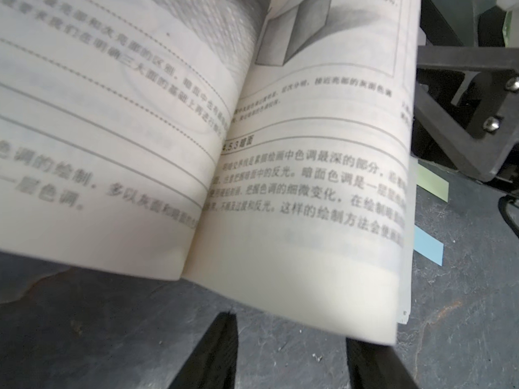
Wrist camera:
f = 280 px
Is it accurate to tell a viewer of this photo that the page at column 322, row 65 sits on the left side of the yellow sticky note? yes
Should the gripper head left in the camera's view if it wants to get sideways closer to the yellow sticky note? no
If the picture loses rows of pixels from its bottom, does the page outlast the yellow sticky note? yes
